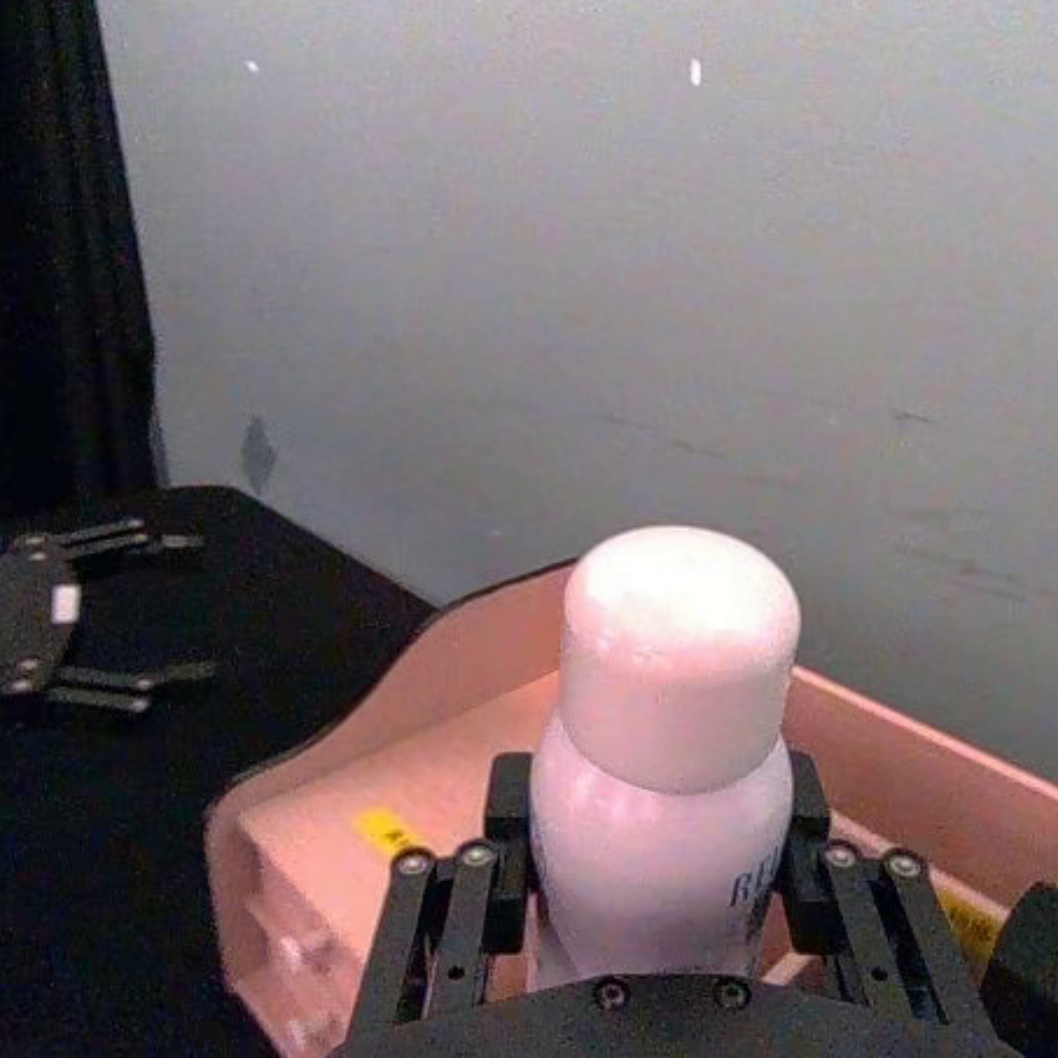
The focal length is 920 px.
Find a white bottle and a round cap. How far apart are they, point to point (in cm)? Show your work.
White bottle: at (664, 764), depth ≈ 12.3 cm
Round cap: at (678, 615), depth ≈ 12.0 cm
Offset in the image plane ≈ 2.1 cm
Depth offset = 12.3 − 12.0 = 0.3 cm
Straight-line distance = √(offset in the image plane² + depth offset²) = √(2.1² + 0.3²) = 2.1 cm
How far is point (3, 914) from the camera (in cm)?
40.1
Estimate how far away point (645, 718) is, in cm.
12.1
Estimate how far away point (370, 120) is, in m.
0.633
